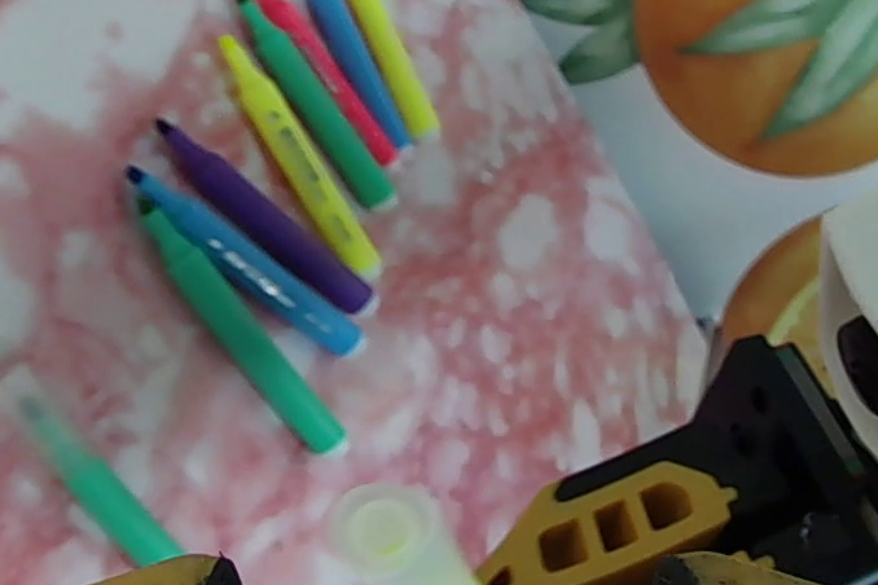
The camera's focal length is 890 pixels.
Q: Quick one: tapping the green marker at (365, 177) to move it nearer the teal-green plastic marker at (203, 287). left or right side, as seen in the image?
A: right
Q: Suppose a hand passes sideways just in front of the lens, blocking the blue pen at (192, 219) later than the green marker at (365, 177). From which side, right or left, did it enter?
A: right
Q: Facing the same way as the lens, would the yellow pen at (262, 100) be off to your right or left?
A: left
